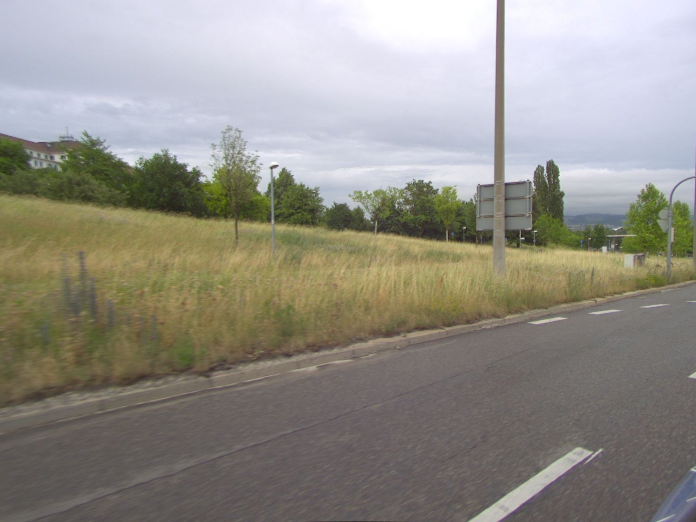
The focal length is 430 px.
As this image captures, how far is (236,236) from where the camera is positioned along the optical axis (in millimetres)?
24847

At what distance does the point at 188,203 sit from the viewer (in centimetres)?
5258

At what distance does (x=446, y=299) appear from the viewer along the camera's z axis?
31.2 ft

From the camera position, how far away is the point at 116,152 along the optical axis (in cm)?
5458

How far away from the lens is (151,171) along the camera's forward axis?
51.8 m

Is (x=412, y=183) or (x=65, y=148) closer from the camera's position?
(x=65, y=148)

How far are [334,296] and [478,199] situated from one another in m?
8.70

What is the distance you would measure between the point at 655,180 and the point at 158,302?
4806 cm

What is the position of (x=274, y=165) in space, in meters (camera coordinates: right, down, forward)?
(-2.85, -3.58, 16.82)

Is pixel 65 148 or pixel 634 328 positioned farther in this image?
pixel 65 148

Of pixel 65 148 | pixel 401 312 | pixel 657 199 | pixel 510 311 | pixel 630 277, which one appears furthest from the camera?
pixel 65 148

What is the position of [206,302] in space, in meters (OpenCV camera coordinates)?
(-2.39, 0.67, 7.39)

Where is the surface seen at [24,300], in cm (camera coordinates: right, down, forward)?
(-464, 54, 631)

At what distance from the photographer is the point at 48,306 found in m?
5.04

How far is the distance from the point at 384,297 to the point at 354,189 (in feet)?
67.4

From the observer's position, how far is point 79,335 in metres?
5.22

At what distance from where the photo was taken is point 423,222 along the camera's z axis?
78.1m

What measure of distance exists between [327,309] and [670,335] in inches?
254

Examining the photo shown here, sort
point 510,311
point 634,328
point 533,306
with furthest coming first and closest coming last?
point 533,306
point 510,311
point 634,328

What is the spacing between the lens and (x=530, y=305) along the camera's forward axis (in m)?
11.1

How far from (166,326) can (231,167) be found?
50.2ft

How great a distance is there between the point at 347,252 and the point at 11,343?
18704mm

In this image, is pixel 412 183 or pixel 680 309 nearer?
pixel 680 309
